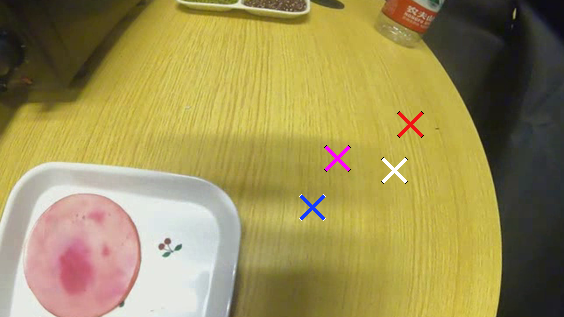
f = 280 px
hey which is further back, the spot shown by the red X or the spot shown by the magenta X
the spot shown by the red X

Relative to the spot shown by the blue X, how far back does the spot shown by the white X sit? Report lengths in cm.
2.7 cm

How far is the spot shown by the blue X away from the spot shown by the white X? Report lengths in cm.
7.2 cm

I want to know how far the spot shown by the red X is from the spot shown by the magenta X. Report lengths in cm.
9.0 cm

